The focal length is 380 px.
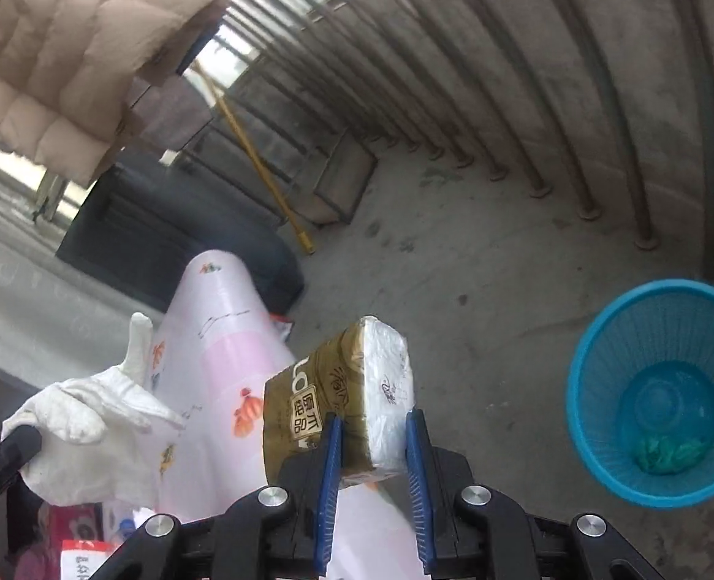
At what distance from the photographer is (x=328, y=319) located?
3.487 ft

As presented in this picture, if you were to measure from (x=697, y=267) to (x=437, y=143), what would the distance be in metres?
0.833

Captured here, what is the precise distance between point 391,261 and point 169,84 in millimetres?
993

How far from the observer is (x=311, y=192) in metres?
1.227

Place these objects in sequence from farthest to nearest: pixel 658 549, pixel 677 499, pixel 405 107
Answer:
1. pixel 405 107
2. pixel 658 549
3. pixel 677 499

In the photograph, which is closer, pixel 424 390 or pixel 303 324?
pixel 424 390

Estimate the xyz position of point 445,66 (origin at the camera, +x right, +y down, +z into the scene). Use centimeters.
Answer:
(18.9, -51.3, 73.5)

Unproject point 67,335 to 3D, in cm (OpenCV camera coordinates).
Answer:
(-82.6, 9.9, 83.8)

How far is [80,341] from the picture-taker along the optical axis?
86.4 cm

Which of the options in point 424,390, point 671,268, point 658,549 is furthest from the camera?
point 424,390

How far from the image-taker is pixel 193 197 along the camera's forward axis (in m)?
1.009

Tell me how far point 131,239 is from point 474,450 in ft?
3.346

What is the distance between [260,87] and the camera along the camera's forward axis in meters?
1.408

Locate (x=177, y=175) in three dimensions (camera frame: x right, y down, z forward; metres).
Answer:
(-0.561, -0.369, 1.056)

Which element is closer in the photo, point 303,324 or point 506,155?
point 506,155

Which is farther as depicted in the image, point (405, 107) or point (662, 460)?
point (405, 107)

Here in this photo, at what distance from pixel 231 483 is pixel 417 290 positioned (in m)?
0.681

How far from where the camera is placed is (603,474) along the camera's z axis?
0.273 m

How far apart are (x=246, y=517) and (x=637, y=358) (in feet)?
1.696

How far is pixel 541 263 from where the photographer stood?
671 millimetres

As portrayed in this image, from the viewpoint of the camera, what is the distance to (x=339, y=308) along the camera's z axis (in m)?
1.054

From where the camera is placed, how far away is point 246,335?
414 millimetres

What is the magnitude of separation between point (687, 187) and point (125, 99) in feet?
3.604
